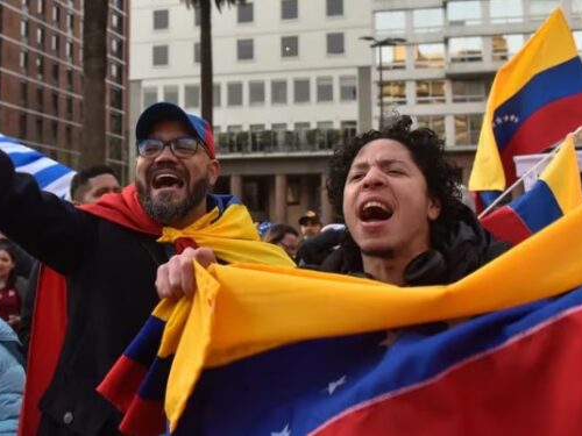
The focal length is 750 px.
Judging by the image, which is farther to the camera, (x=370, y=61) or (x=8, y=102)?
(x=8, y=102)

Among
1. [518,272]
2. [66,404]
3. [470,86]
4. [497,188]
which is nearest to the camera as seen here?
[518,272]

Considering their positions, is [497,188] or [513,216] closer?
[513,216]

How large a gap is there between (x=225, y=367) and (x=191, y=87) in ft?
167

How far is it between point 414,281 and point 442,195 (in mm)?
440

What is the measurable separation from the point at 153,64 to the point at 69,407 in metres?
52.2

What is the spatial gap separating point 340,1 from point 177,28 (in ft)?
37.6

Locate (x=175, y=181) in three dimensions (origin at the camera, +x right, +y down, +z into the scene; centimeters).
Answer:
(-46, -14, 296)

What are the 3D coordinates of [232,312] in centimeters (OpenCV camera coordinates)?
(-16, 25, 200)

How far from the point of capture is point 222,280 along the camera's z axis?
80.2 inches

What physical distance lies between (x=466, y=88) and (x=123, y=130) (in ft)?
138

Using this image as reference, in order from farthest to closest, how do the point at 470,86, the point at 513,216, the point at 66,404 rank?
the point at 470,86 → the point at 513,216 → the point at 66,404

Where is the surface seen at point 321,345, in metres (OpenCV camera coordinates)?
(0.08, 0.34, 2.01)

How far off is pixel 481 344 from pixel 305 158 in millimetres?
46366

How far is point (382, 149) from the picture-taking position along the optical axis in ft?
8.17

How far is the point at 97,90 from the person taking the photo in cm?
1137

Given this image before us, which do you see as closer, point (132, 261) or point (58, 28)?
point (132, 261)

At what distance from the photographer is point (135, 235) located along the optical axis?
111 inches

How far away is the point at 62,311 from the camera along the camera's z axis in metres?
2.83

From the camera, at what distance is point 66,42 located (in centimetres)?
7098

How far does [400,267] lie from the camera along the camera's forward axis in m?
2.34

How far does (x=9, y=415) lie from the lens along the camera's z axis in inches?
113

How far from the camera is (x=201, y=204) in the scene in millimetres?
3057
